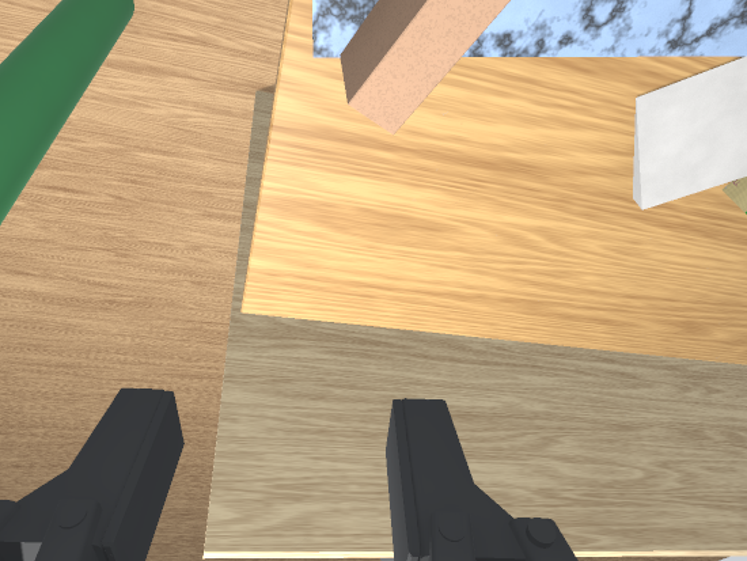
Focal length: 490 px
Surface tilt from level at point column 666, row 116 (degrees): 10°
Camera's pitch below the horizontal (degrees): 43°
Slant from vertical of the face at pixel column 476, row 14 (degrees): 90°
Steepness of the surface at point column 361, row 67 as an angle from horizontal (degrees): 90°
